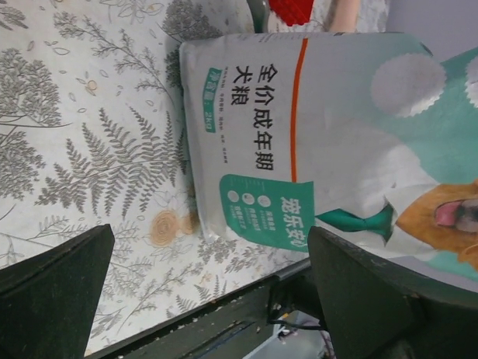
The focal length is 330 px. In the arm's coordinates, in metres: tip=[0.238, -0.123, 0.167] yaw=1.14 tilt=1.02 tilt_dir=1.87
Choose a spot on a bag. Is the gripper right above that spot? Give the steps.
Bag: pixel (363, 140)
Going straight down, the gripper lands at: (45, 177)
Error right in the picture ≈ 0.141 m
Error up in the picture ≈ 0.030 m
Picture right, in the arm's axes = (cos(yaw), sin(yaw)) = (cos(1.14), sin(1.14)) = (0.418, 0.909)
Picture up, in the arm's axes = (-sin(yaw), cos(yaw)) = (-0.909, 0.418)
Move = error right · picture right + error up · picture up = 0.141 · (0.418, 0.909) + 0.030 · (-0.909, 0.418) = (0.032, 0.141) m
Target = tip + move = (0.238, -0.123) + (0.032, 0.141) = (0.270, 0.018) m
Distance to move = √(0.032² + 0.141²) = 0.145 m
Lined up (within 0.02 m)? 0.145 ≥ 0.02, so no
